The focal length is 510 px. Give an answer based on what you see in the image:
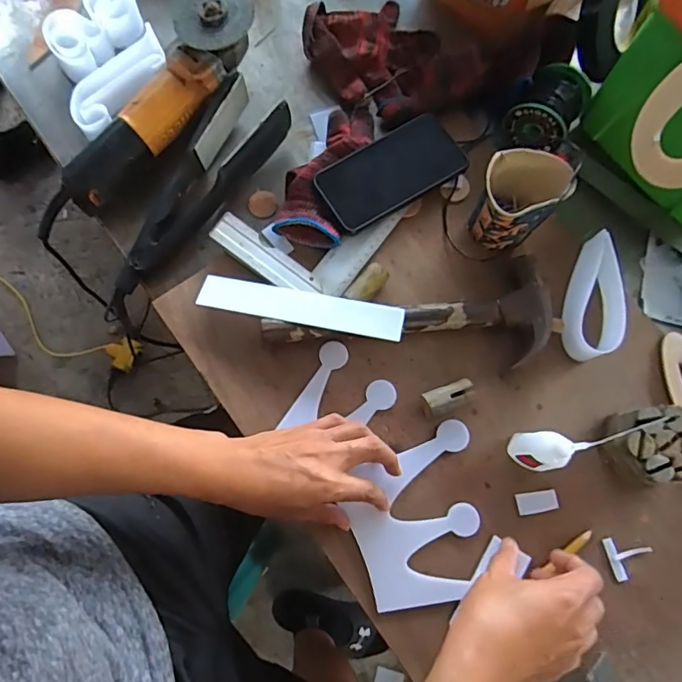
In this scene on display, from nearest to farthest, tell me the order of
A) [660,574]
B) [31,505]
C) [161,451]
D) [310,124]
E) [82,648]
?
[82,648] < [161,451] < [31,505] < [660,574] < [310,124]

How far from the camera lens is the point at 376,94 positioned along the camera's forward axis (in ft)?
2.09

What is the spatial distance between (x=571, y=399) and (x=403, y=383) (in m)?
0.17

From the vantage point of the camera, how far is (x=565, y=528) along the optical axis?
51.0 cm

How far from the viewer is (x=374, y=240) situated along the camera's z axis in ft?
1.85

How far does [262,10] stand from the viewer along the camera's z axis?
659mm

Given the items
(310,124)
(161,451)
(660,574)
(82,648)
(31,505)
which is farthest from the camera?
(310,124)

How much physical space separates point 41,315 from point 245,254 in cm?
97.8

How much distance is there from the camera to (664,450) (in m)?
0.49

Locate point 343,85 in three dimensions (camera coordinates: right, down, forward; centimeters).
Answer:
(0.1, -31.0, 63.7)

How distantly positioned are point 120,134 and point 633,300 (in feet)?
1.94

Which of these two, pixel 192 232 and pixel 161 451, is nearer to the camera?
pixel 161 451

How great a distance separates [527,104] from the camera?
588 millimetres

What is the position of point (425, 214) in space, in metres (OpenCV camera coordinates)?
(0.092, -0.140, 0.586)

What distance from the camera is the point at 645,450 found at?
488 mm

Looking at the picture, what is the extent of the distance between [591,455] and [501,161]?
30.1 centimetres

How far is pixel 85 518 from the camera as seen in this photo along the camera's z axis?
443 millimetres

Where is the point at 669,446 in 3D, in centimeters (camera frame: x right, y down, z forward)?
(29.6, 9.6, 49.0)

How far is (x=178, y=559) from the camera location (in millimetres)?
473

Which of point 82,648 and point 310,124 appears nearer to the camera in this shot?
point 82,648

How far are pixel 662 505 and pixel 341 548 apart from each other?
317 millimetres

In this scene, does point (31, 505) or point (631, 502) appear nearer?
point (31, 505)

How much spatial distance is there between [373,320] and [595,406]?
245 mm
